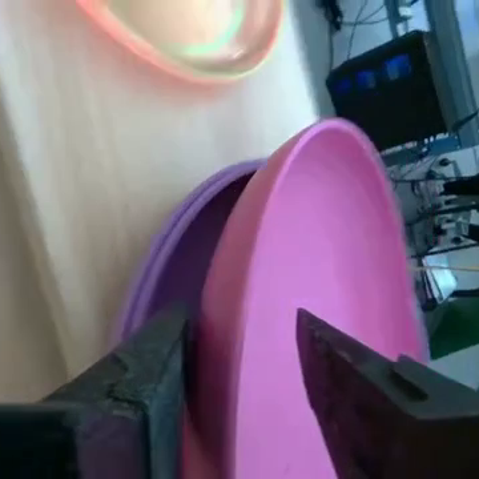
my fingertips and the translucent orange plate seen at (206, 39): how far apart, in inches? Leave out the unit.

5.5

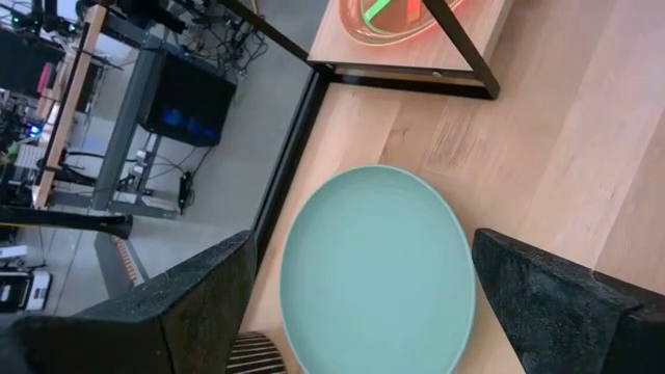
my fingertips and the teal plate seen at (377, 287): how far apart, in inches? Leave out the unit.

7.9

